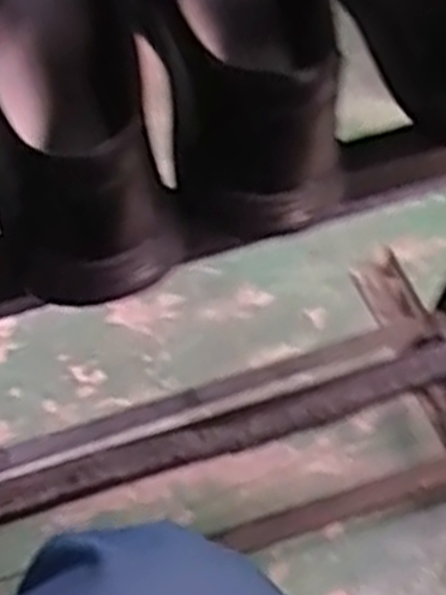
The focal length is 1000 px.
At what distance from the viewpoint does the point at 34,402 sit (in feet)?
3.997

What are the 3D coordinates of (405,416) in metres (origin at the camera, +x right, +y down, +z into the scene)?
(0.213, 0.141, 1.205)

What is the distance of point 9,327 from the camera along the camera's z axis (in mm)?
1264

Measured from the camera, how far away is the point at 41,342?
127.1 cm

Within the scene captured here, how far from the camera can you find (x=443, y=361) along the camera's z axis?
836 mm

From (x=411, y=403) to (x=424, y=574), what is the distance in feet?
0.643

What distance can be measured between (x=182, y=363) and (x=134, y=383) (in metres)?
0.078

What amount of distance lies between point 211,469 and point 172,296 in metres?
0.273

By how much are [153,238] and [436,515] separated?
31.00 inches

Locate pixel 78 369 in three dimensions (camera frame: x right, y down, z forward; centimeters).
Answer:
(-18.4, 9.2, 125.9)

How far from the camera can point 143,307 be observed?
128.3 cm

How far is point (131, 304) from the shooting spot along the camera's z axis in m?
1.277

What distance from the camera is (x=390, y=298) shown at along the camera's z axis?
52.10 inches

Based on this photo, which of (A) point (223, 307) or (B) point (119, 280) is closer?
(B) point (119, 280)

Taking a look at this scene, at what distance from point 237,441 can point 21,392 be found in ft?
1.718

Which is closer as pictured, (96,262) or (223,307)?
(96,262)

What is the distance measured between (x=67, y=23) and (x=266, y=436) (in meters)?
0.366

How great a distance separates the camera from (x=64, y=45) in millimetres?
558

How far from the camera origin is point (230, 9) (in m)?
0.605

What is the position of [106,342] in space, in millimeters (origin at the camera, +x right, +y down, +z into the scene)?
(-150, 58, 1278)
